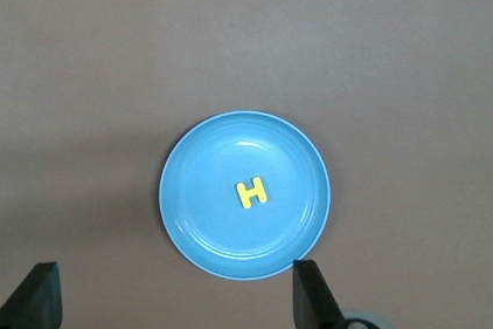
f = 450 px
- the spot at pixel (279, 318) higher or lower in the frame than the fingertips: lower
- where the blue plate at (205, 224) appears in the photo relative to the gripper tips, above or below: above
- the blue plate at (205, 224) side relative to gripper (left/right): right
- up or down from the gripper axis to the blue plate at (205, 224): down
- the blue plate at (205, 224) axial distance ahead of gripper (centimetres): 36.5
